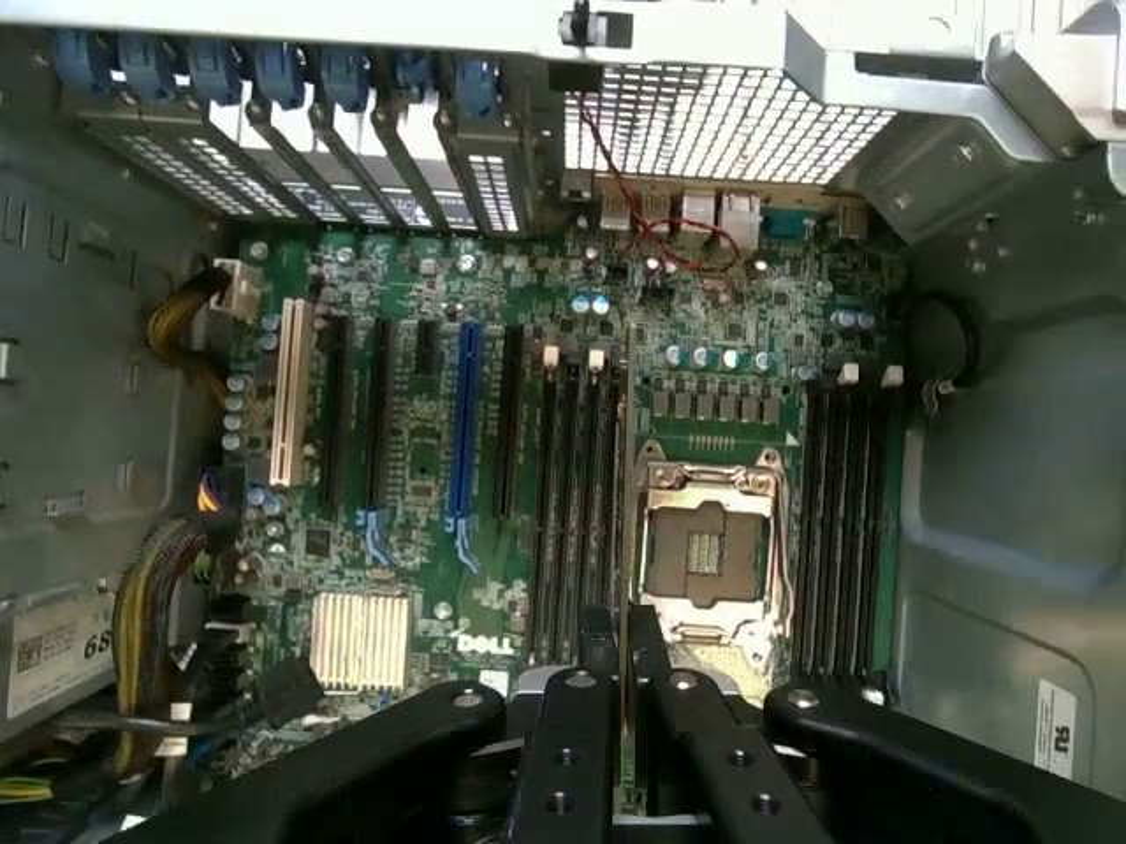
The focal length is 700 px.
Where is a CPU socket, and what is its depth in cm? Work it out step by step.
Pixel: (713, 544)
Opposite edges: (709, 464), (712, 645)
Apparent span = sqrt((712 - 709)^2 + (645 - 464)^2) = 181 px
Actual span: about 8.4 cm
Depth = focal length * actual span / apparent span = 700 * 8.4 / 181 = 32.5 cm
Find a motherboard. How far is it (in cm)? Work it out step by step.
Pixel: (486, 438)
Opposite edges: (242, 502), (832, 479)
Apparent span = sqrt((832 - 242)^2 + (502 - 479)^2) = 590 px
Actual span: about 27.8 cm
Depth = focal length * actual span / apparent span = 700 * 27.8 / 590 = 33.0 cm
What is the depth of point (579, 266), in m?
0.329
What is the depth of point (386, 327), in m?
0.321
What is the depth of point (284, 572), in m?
0.327
